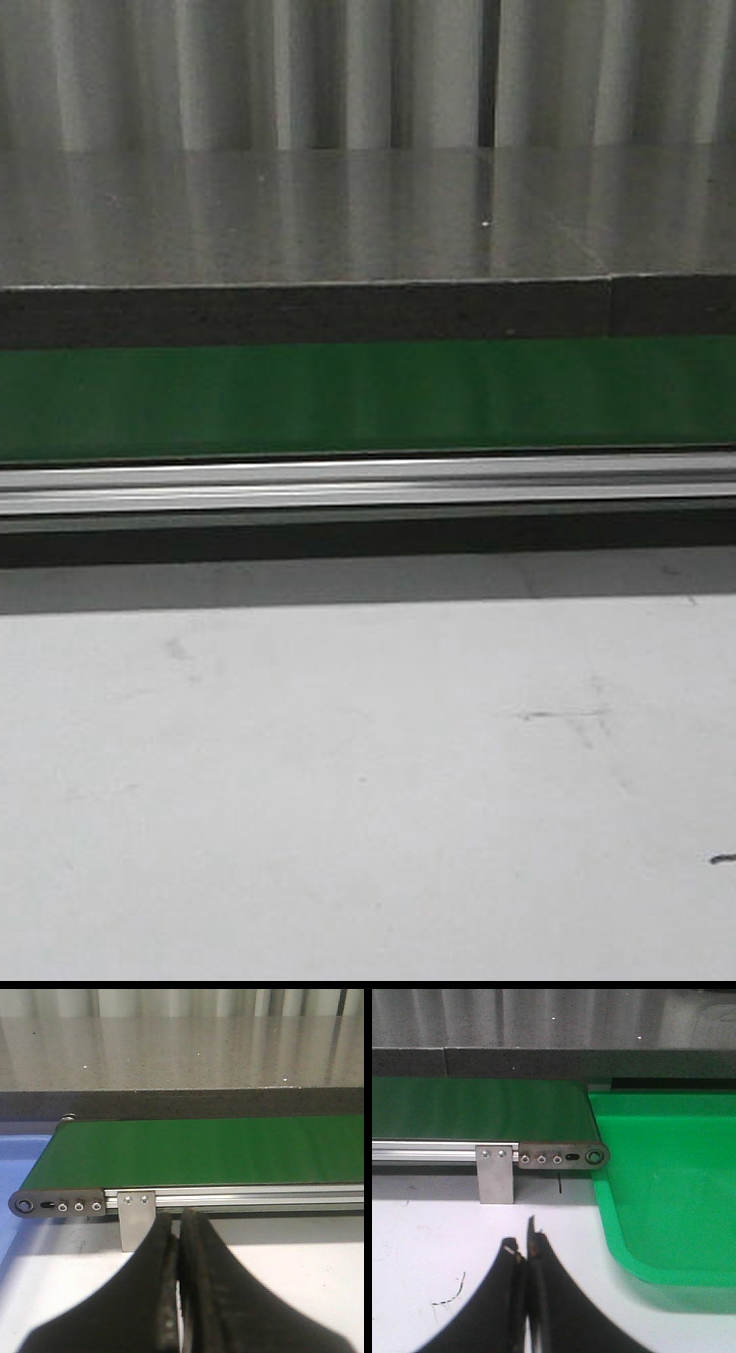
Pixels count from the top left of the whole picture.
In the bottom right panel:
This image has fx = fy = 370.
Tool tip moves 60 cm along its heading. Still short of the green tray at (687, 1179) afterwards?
no
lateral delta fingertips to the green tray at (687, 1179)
0.176 m right
